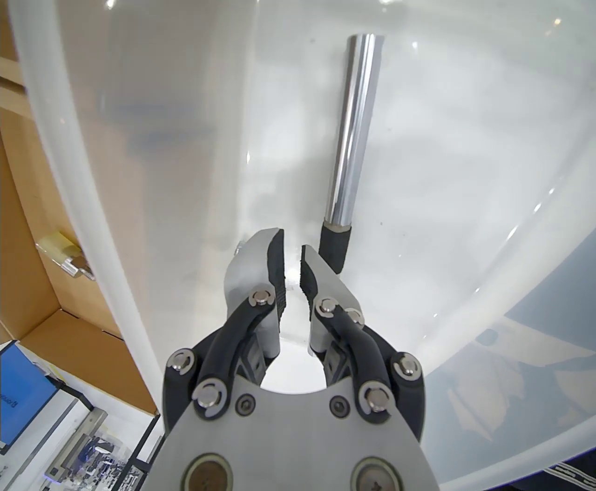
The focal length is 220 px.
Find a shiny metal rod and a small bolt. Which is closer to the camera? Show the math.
Shiny metal rod: pixel (363, 46), depth ≈ 9.2 cm
Small bolt: pixel (377, 399), depth ≈ 5.8 cm
Comparison: 5.8 < 9.2
Closer to the camera: small bolt
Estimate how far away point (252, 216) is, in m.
0.161
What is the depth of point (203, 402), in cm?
5.8
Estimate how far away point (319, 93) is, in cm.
11.3
